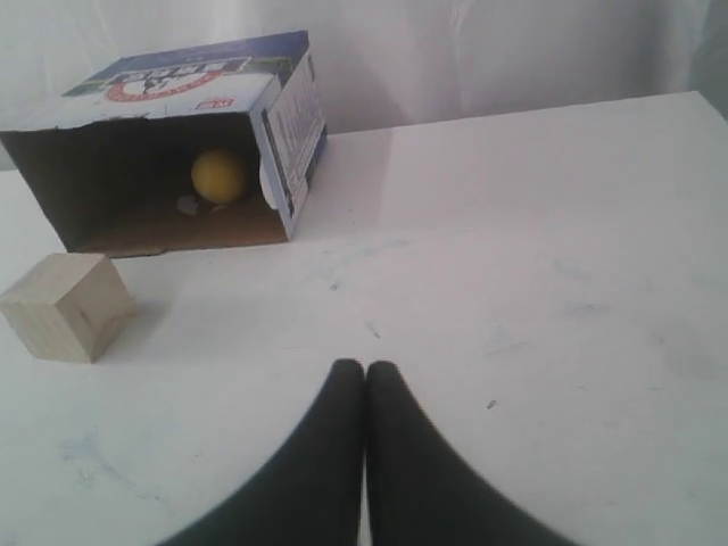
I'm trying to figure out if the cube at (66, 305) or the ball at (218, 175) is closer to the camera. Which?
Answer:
The cube.
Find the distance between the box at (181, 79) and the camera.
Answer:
~56.0 centimetres.
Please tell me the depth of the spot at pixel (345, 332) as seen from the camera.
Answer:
~43.0 centimetres.
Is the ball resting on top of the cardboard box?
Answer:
No, the ball is inside the open cardboard box.
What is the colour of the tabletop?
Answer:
White
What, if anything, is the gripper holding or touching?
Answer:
Nothing
